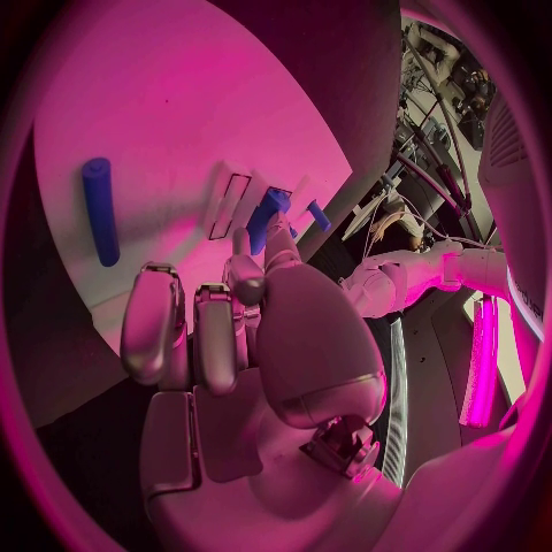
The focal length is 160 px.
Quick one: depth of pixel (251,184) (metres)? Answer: 0.114 metres
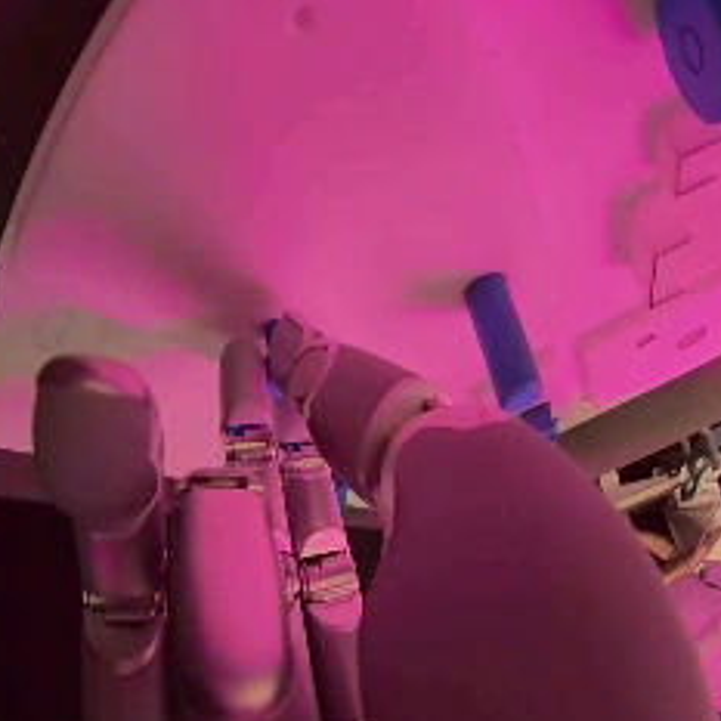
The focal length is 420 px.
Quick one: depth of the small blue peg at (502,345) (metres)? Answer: 0.135 metres
